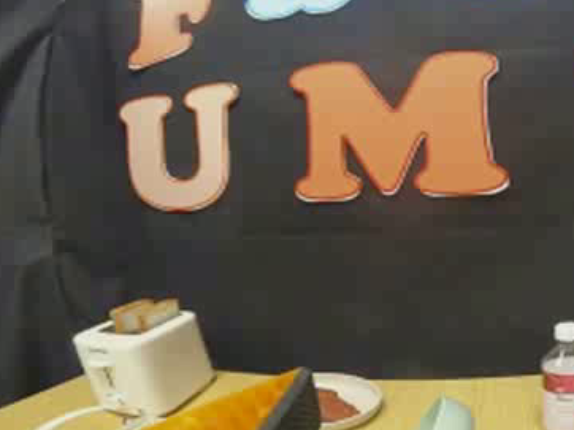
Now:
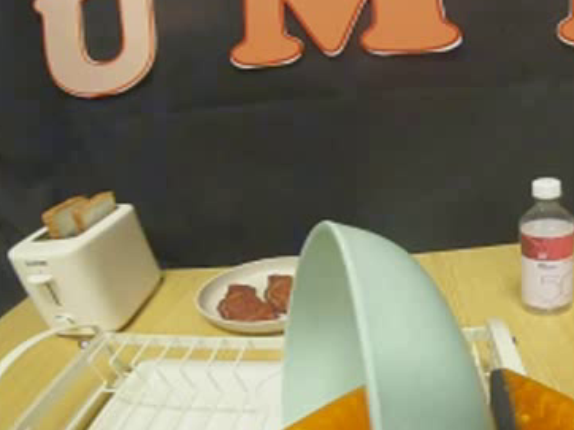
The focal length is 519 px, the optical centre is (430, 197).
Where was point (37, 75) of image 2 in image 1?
[120, 181]
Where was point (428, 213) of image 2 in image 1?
[471, 342]
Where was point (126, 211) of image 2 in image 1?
[188, 318]
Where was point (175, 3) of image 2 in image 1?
[246, 132]
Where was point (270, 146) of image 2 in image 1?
[327, 272]
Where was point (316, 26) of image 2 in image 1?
[374, 165]
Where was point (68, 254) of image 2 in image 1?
[129, 348]
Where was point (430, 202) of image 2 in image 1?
[474, 332]
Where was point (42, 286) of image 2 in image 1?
[99, 370]
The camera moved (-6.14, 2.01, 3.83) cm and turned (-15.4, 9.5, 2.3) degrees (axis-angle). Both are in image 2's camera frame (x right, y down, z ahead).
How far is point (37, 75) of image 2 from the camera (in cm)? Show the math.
Match in image 1: (120, 181)
Lens distortion: too large to triangulate
Estimated depth ~ 74.0 cm
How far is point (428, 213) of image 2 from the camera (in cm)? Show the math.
Match in image 1: (471, 342)
Lens distortion: too large to triangulate
Estimated depth ~ 83.6 cm
